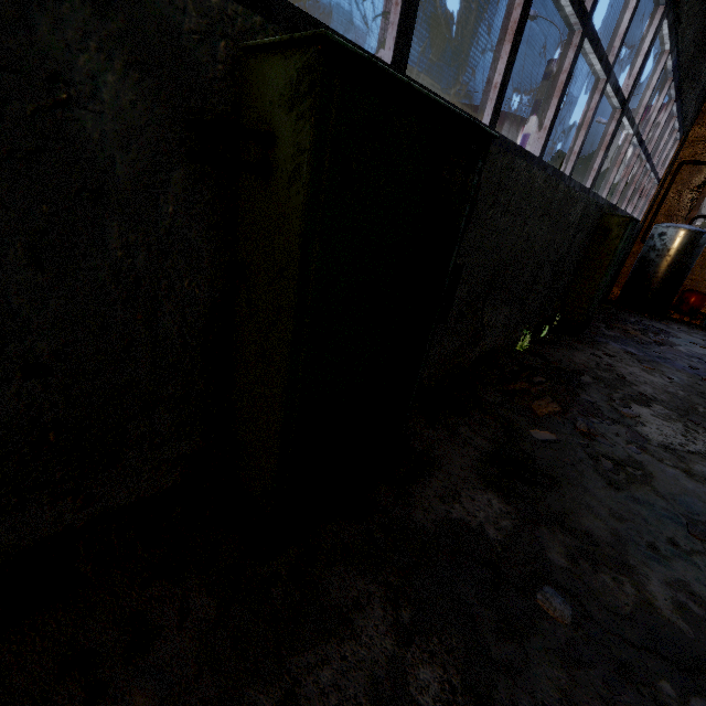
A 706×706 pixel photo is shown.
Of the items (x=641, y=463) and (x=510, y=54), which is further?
(x=641, y=463)

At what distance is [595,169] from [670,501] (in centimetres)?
490

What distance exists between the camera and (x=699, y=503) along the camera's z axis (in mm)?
3305

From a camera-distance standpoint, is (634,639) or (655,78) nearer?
(634,639)

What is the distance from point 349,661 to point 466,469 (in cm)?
182

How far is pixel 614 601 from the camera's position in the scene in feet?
7.43

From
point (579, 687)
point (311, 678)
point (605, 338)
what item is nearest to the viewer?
point (311, 678)

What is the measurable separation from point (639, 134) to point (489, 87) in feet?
19.7

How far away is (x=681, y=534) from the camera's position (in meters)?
2.90

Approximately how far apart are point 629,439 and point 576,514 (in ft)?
6.23

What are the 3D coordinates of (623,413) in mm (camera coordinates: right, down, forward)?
(3617, 803, 4715)

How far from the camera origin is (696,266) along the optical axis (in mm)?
11453

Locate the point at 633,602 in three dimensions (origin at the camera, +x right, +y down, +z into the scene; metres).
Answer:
(1.81, 1.61, 2.28)

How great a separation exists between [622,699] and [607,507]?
1548mm

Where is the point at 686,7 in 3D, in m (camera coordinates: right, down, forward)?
(5.00, -5.18, 5.29)

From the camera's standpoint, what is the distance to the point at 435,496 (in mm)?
2803

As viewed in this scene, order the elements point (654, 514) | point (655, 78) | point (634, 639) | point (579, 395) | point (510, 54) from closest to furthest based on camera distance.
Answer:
point (634, 639)
point (510, 54)
point (654, 514)
point (579, 395)
point (655, 78)

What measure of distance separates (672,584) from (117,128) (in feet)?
13.2

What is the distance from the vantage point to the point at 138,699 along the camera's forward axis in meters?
1.47

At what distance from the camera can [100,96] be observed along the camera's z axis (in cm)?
112

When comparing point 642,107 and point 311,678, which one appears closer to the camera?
point 311,678

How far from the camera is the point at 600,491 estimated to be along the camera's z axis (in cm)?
321

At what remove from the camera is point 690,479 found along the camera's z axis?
3.63 meters
